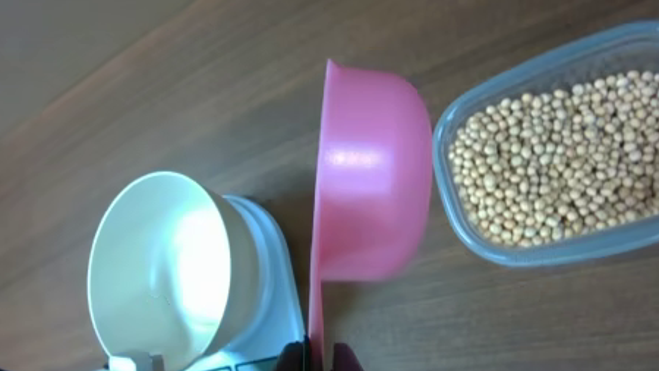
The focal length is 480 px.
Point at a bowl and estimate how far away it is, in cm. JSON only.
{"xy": [648, 46], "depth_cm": 26.5}
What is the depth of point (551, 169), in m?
0.291
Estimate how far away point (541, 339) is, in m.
0.326
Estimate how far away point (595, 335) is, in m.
0.310
